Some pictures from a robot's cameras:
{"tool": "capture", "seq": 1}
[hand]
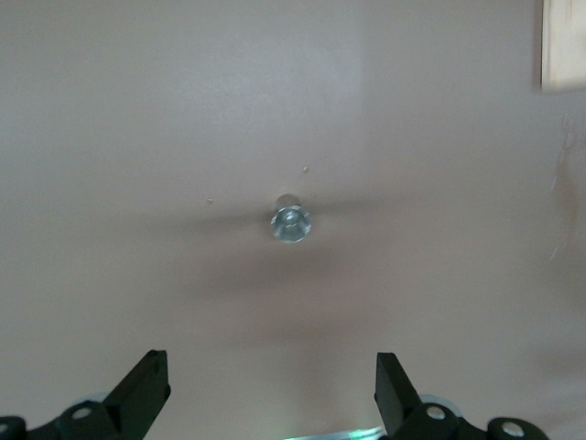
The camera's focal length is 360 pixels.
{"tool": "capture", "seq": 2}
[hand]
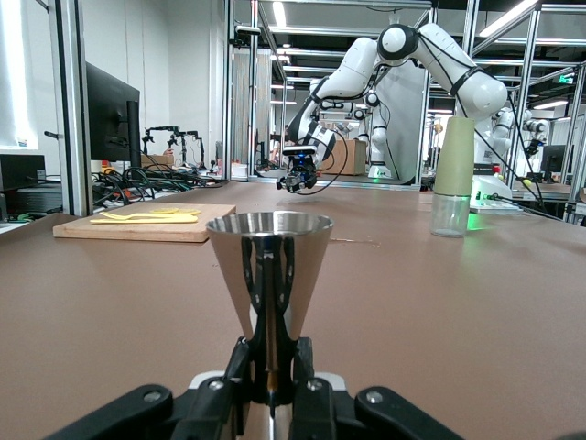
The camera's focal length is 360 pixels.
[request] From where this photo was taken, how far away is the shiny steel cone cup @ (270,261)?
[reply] 4.5 inches
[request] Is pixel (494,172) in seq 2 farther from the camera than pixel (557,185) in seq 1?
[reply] yes
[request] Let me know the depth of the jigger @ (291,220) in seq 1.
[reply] 22.1 inches
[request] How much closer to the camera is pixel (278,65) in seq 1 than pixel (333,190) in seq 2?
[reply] 43.7 inches
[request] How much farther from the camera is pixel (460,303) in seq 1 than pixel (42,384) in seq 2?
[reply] 16.8 inches
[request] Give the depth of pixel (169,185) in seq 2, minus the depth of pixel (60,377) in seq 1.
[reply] 30.7 inches
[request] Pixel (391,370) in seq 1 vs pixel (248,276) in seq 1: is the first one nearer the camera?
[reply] yes
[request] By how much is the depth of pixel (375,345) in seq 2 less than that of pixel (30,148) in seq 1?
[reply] 9.2 inches
